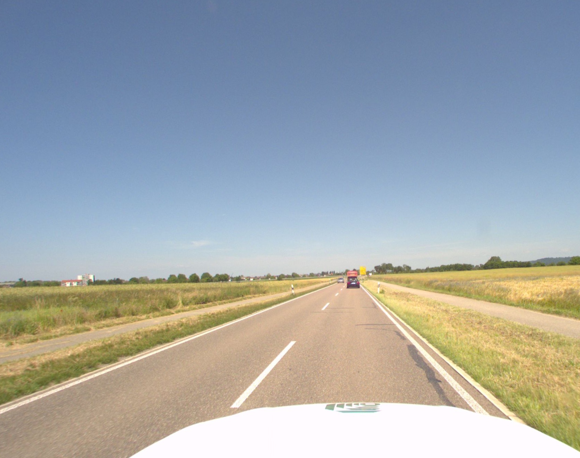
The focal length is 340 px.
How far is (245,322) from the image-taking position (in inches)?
465

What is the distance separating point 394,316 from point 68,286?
46.5 metres

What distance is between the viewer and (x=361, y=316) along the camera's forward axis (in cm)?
1251

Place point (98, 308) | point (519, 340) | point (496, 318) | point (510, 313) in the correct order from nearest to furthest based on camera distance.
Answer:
point (519, 340) → point (496, 318) → point (510, 313) → point (98, 308)

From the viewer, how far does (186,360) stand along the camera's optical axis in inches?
253

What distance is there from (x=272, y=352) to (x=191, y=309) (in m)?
16.7

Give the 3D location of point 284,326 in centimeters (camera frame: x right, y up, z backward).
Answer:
(-12, -300, -1033)

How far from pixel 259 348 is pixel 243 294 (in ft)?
91.4

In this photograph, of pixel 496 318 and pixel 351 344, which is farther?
pixel 496 318

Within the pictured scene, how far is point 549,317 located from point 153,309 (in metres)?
20.1

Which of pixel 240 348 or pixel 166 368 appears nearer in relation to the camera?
pixel 166 368

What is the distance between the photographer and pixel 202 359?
648cm

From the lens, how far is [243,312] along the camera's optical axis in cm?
1477

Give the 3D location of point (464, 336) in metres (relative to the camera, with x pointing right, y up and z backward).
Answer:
(4.02, -2.42, -6.99)

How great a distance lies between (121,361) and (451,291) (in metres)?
27.6

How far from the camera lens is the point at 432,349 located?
622 centimetres

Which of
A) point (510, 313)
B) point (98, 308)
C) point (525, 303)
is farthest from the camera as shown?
point (98, 308)

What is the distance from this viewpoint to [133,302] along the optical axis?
829 inches

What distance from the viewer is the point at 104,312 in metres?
17.1

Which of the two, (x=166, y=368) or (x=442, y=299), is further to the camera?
(x=442, y=299)

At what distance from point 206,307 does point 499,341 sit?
20.3 m

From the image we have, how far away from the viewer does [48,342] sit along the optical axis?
11.8 metres

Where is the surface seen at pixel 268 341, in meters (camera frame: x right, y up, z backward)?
(-0.47, -2.67, -8.02)
